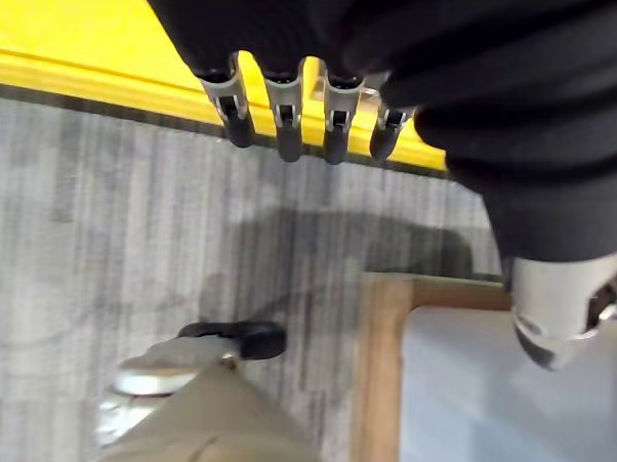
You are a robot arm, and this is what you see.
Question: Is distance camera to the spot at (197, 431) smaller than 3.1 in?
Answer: no

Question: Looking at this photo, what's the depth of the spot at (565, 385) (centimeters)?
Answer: 23

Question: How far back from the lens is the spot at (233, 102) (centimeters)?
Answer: 14

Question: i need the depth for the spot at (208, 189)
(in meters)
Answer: 0.60

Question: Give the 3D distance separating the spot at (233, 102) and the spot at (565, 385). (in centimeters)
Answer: 29

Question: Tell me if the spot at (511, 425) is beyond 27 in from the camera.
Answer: no

